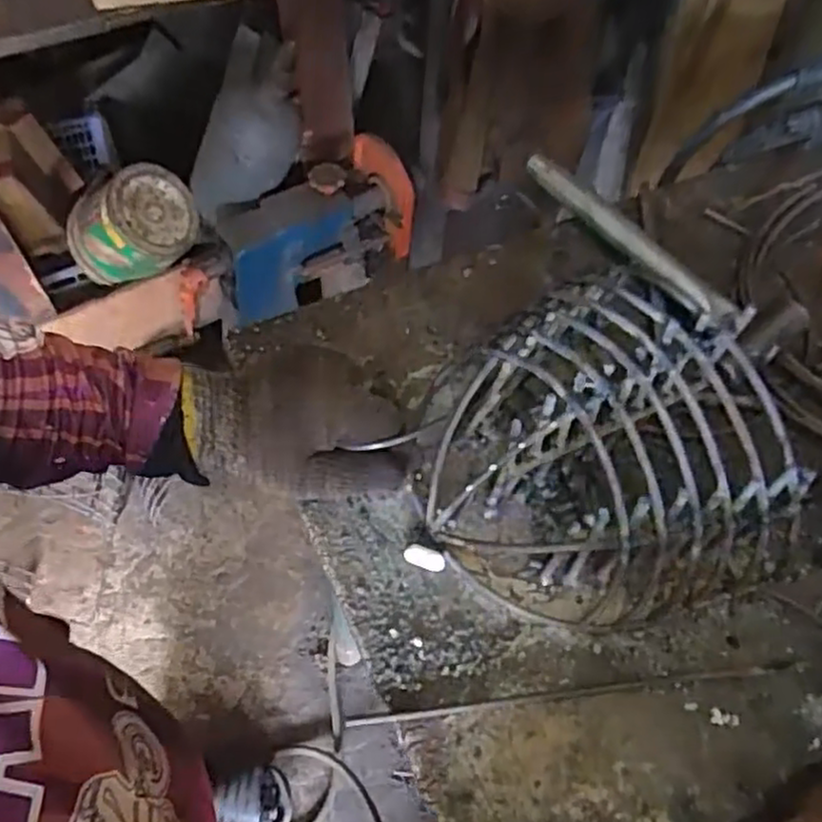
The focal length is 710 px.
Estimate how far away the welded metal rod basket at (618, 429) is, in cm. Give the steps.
Edge pixels: (425, 477), (814, 477)
Real span ≈ 24.0 cm
Apparent span = 814 − 425 = 389 px
Depth = focal length × real span / apparent span = 710 × 24.0 / 389 = 43.8 cm
